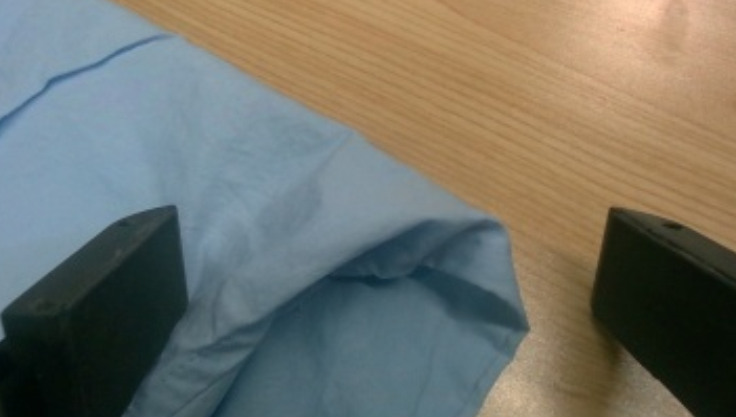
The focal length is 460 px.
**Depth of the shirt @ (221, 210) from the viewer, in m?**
0.095 meters or so.

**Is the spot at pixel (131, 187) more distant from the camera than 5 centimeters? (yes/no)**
yes

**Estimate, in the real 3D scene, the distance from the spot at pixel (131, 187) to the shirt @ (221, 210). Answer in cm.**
It comes to 2.2 centimeters.

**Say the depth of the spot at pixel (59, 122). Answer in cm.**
It's 10.5 centimeters away.

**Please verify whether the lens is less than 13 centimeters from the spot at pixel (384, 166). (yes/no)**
yes

